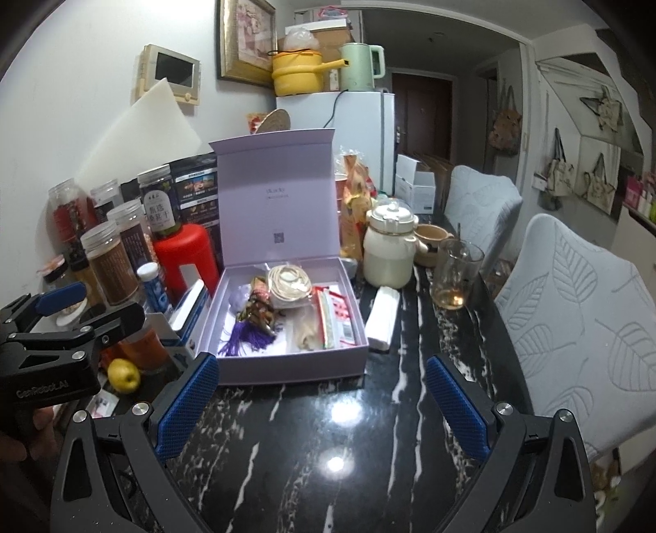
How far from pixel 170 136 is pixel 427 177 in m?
0.78

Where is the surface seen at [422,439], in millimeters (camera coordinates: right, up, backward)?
(117, -186, -235)

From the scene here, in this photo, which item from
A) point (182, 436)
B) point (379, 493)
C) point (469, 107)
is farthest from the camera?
point (469, 107)

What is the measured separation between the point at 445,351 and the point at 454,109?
3.82 m

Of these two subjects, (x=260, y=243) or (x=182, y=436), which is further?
(x=260, y=243)

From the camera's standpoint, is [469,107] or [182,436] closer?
[182,436]

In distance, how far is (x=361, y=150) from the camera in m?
0.97

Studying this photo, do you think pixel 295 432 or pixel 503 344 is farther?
pixel 503 344

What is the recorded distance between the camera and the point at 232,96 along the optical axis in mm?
706

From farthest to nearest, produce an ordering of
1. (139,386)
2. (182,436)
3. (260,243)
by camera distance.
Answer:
(260,243) → (139,386) → (182,436)

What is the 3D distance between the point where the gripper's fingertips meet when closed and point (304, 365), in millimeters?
185

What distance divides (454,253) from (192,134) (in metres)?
0.70

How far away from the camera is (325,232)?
1.510 feet

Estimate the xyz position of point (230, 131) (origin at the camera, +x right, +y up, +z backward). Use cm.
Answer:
(-33.3, 53.5, -75.2)

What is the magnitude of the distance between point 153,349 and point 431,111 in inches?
159.54

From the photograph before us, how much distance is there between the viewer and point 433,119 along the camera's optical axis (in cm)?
290.1

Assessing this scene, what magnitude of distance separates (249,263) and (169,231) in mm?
163

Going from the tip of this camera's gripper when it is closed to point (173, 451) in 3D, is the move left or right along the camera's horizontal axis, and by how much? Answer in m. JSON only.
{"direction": "left", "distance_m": 0.053}

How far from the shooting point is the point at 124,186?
35.5cm

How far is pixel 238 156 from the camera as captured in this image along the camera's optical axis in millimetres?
420

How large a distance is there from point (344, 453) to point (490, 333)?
1.028ft

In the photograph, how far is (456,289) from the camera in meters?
0.39

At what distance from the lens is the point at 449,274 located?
38.5cm

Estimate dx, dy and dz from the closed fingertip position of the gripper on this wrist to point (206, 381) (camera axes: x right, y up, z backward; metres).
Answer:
(-0.052, -0.008, 0.034)

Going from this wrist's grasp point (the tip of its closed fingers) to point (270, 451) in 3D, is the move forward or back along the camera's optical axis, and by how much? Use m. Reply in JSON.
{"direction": "forward", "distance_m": 0.105}

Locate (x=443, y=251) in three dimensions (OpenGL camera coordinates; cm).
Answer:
(20.1, 4.8, -38.7)

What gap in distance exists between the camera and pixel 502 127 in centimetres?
142.9
